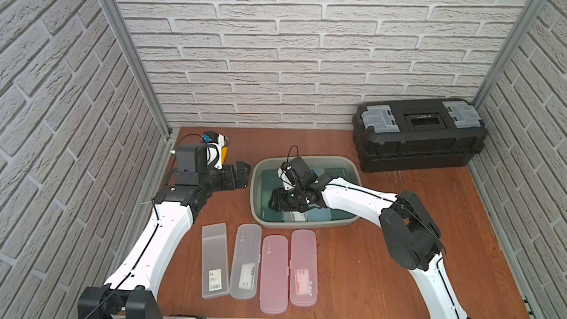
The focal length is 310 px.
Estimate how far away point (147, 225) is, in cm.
52.3
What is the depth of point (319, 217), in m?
0.974
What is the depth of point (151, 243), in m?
0.490
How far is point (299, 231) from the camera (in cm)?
94.6
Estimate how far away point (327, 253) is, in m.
0.922
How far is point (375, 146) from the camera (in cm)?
98.6
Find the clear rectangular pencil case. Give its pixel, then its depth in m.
(214, 269), 0.864 m
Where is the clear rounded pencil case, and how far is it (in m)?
(246, 283), 0.845 m
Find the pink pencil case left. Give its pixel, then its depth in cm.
(274, 289), 84.1 cm
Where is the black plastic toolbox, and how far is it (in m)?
(394, 136), 0.986 m
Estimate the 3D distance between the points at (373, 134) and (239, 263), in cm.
56.9
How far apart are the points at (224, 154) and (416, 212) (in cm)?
76.6
